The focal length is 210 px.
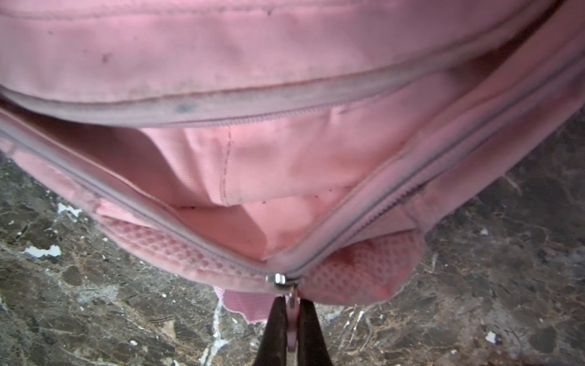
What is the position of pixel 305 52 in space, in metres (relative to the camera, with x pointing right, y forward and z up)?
(0.005, 0.068, 0.043)

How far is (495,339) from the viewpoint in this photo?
0.133m

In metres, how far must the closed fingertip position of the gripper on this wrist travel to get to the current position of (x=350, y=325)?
0.074

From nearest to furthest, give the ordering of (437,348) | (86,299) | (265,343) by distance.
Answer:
1. (265,343)
2. (437,348)
3. (86,299)

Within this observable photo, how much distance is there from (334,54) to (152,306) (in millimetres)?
196

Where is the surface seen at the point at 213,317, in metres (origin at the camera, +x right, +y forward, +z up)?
(-0.057, 0.153, -0.089)

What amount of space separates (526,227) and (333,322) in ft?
0.422

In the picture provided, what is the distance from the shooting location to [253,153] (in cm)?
8.9

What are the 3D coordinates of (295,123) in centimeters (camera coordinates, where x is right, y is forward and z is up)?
(0.2, 8.3, 2.5)

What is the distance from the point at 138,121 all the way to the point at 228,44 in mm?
40

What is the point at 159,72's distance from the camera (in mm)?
68

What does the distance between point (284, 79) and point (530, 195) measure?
15.1 cm

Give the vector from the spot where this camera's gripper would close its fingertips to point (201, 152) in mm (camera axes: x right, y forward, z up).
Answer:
(-37, -6, 65)

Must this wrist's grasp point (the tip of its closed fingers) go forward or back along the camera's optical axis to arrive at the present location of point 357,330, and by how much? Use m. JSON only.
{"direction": "forward", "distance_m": 0.048}

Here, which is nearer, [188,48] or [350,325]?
[188,48]

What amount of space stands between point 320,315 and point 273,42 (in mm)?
150

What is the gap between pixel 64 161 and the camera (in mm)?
76

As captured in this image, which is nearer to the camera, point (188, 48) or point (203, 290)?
point (188, 48)

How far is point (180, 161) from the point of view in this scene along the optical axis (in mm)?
88

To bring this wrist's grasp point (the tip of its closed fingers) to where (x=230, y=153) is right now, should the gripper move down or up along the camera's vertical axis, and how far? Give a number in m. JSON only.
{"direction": "up", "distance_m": 0.065}

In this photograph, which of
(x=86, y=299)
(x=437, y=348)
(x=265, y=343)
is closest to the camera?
(x=265, y=343)

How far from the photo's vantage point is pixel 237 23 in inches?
2.72

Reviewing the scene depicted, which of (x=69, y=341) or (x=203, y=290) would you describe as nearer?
(x=203, y=290)

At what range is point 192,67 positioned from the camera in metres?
0.068

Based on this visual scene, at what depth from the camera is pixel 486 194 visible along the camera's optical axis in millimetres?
119

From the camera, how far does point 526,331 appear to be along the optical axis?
13.0 centimetres

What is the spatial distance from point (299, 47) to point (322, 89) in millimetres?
15
